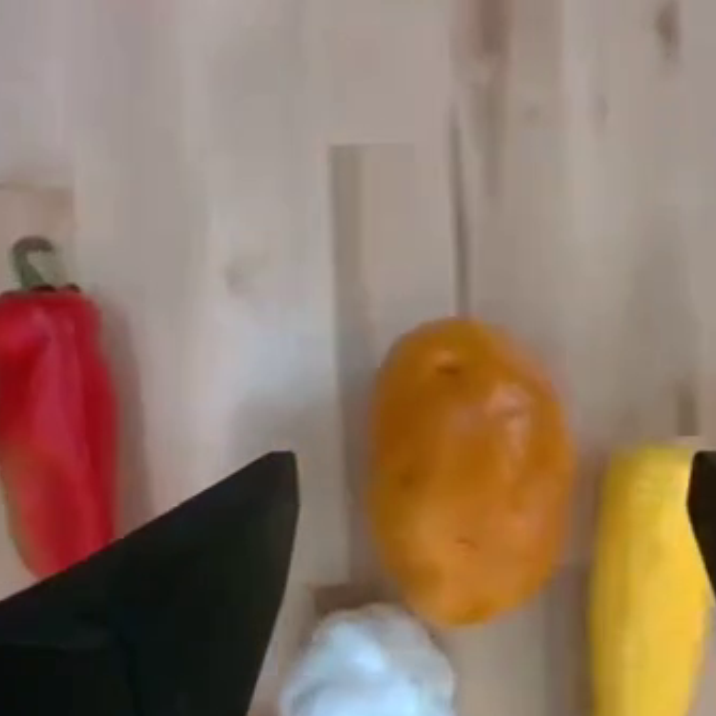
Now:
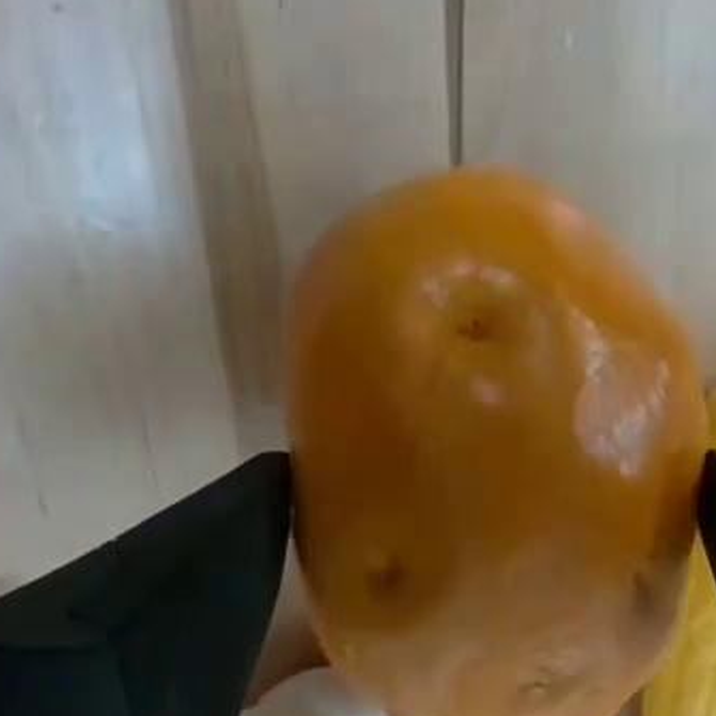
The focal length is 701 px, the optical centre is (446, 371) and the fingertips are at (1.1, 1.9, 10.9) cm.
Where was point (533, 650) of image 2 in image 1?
[464, 517]
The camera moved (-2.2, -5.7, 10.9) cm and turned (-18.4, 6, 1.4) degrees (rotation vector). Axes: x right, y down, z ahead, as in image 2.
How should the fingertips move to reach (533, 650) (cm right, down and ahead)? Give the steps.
Same point in image 1: (464, 517)
Lens distortion: small
With the camera's turn undone = (464, 517) rotated by (18.4, -6, -1.4) degrees = (391, 290)
Parallax in y = 290 - 650 = -360 px
Pixels from centre = 290 - 371 = -81 px
Depth = (focal length × move down - pixels from centre × move ahead) / parallax = (701 × (-5.7) - (-81) × 10.9) / (-360) = (-3995.7 - (-882.9)) / (-360) = -3112.8 / (-360) = 8.6 cm
Right of the camera = (x - centre x) × depth / focal length = (533 - 446) × 8.6 / 701 = 1.1 cm
Down from the camera = (y - centre y) × depth / focal length = (650 - 371) × 8.6 / 701 = 3.4 cm
From the fingertips = (right, down, depth) - fingertips = (1.1, 3.4, 8.6) - (1.1, 1.9, 10.9) = (0.0, 1.5, -2.3) cm
If I closed now, would that point be between the fingertips? maybe
